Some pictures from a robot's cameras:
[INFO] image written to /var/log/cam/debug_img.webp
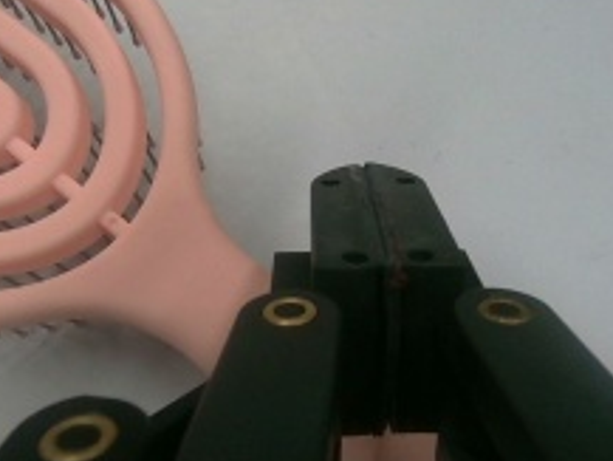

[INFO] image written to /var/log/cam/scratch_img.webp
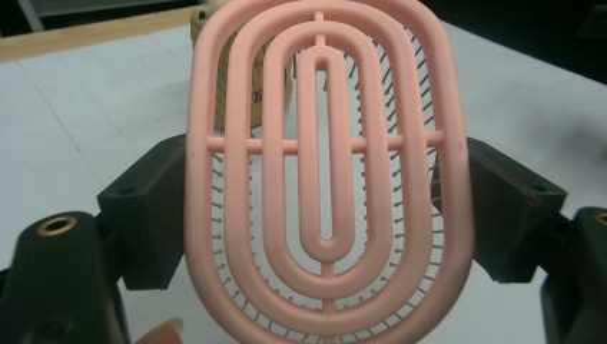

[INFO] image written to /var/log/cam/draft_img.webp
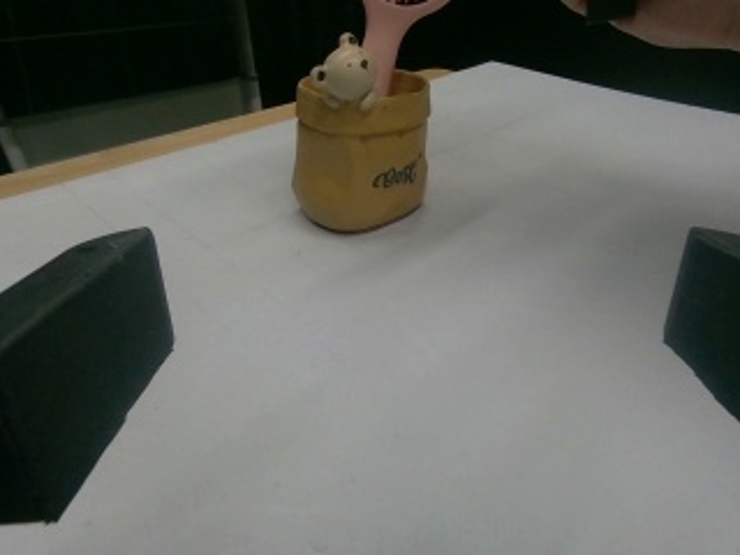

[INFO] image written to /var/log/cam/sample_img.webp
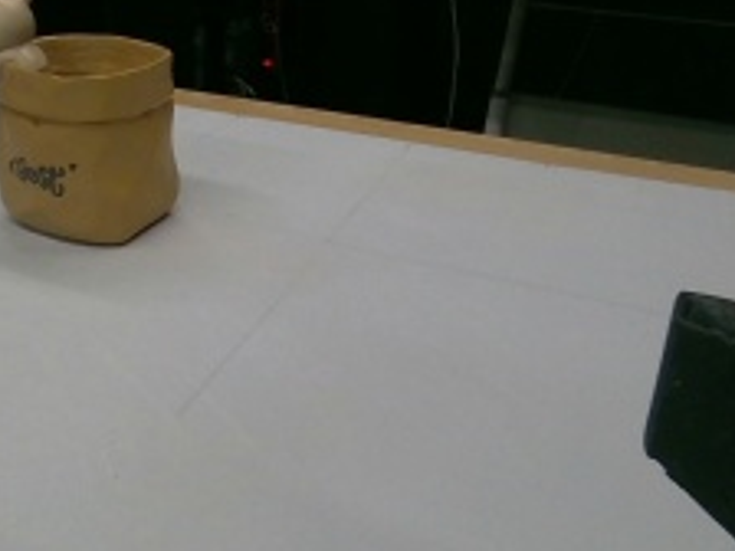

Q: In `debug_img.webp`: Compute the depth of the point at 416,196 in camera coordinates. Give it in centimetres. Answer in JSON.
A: {"answer_cm": 10.9}
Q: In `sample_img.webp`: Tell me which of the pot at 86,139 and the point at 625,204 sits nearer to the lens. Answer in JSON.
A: {"answer": "pot at 86,139"}
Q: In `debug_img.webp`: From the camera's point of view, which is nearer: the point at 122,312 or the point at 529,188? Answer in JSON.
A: {"answer": "point at 122,312"}
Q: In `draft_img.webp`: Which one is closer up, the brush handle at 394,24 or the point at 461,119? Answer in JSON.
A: {"answer": "brush handle at 394,24"}
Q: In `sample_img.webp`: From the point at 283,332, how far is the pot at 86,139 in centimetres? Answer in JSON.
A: {"answer_cm": 11.5}
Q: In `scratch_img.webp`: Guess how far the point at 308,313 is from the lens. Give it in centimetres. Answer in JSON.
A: {"answer_cm": 7.5}
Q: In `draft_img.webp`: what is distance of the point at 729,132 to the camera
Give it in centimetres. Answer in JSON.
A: {"answer_cm": 43.8}
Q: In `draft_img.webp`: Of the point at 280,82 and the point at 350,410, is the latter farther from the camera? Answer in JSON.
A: {"answer": false}
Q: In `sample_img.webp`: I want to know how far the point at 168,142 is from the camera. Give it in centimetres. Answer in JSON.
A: {"answer_cm": 31.8}
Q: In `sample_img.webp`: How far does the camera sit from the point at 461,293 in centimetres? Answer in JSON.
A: {"answer_cm": 30.0}
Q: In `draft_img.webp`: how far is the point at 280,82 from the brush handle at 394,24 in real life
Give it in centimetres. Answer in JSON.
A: {"answer_cm": 176.4}
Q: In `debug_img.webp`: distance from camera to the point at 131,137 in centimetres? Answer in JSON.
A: {"answer_cm": 9.7}
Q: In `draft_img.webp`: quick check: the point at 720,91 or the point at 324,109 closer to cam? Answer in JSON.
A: {"answer": "point at 324,109"}
